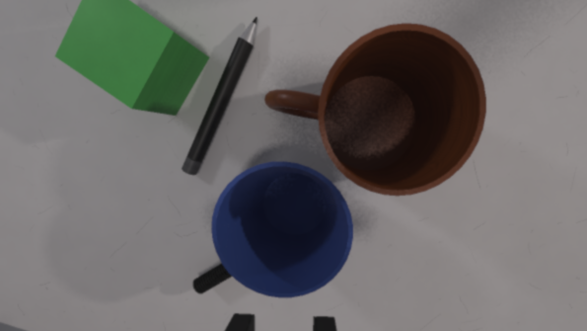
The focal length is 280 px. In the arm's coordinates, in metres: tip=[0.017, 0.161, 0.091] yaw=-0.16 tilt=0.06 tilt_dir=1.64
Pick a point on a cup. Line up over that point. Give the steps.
Cup: at (282, 229)
Where the gripper would land: (302, 236)
Gap right in the picture ~ -0.020 m
Gap up in the picture ~ 0.004 m
Picture right, in the arm's axes = (cos(yaw), sin(yaw)) = (cos(-0.16), sin(-0.16)) = (0.987, -0.159)
Picture up, in the arm's axes = (-sin(yaw), cos(yaw)) = (0.159, 0.987)
Move = gap right * picture right + gap up * picture up = -0.020 * (0.987, -0.159) + 0.004 * (0.159, 0.987) = (-0.019, 0.007) m
Target = tip + move = (0.017, 0.161) + (-0.019, 0.007) = (-0.002, 0.168) m
Length of the move = sqrt((-0.019)**2 + 0.007**2) = 0.02025 m
Lined up to begin with (within 0.02 m)? 0.02025 >= 0.02, so no
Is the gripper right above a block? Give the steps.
Block: at (129, 52)
Where the gripper would land: (302, 236)
Gap right in the picture ~ -0.112 m
Gap up in the picture ~ 0.138 m
Picture right, in the arm's axes = (cos(yaw), sin(yaw)) = (cos(-0.16), sin(-0.16)) = (0.987, -0.159)
Picture up, in the arm's axes = (-sin(yaw), cos(yaw)) = (0.159, 0.987)
Move = gap right * picture right + gap up * picture up = -0.112 * (0.987, -0.159) + 0.138 * (0.159, 0.987) = (-0.089, 0.154) m
Target = tip + move = (0.017, 0.161) + (-0.089, 0.154) = (-0.072, 0.315) m
Length of the move = sqrt((-0.089)**2 + 0.154**2) = 0.178 m
Lined up (within 0.02 m)? 0.178 >= 0.02, so no
